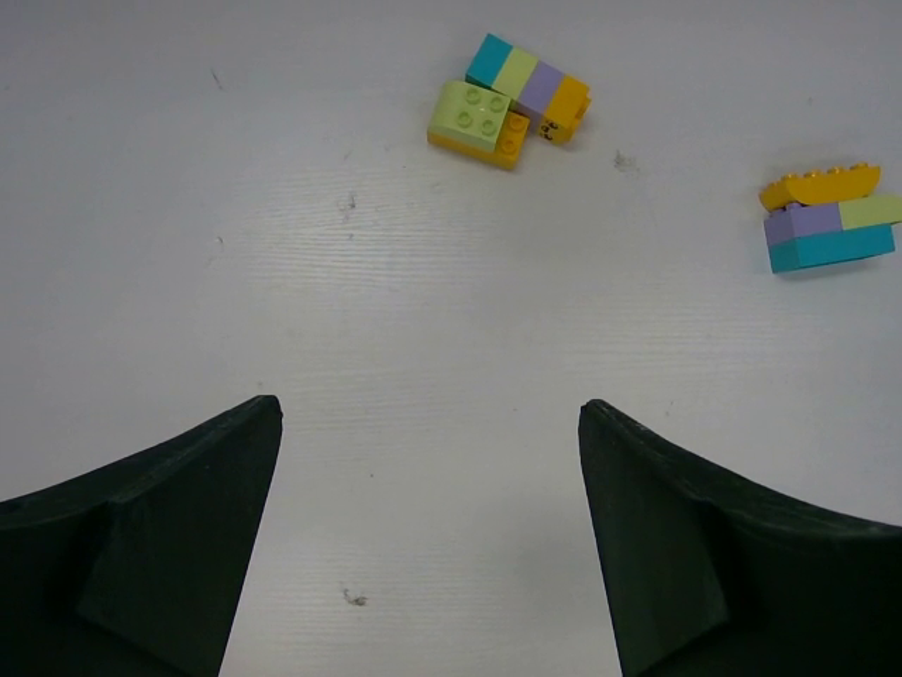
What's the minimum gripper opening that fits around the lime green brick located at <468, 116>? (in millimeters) Roughly 43 mm
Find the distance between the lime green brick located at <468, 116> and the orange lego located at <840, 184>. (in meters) Roughly 0.245 m
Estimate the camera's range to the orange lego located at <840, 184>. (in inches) Roughly 13.9 in
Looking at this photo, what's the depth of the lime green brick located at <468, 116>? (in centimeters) Roughly 34.4 cm
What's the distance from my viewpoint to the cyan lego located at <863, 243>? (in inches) Roughly 13.8 in
